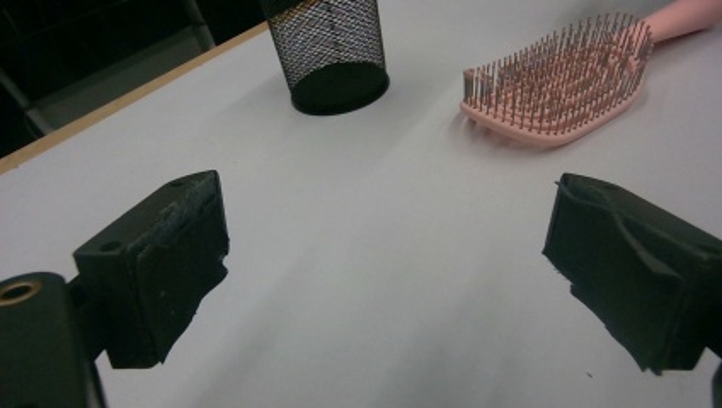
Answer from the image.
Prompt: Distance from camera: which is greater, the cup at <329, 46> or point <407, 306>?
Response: I'd go with the cup at <329, 46>.

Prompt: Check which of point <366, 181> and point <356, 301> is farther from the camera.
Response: point <366, 181>

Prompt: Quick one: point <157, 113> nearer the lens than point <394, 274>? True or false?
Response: false

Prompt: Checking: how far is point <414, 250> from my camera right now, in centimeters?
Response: It's roughly 17.2 centimeters from the lens.

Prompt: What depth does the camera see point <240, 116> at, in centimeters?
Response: Roughly 31.0 centimeters from the viewpoint.

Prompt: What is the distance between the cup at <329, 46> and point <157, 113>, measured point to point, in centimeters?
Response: Somewhere around 19.8 centimeters.

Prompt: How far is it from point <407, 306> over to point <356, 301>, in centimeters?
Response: I'd say 2.2 centimeters.

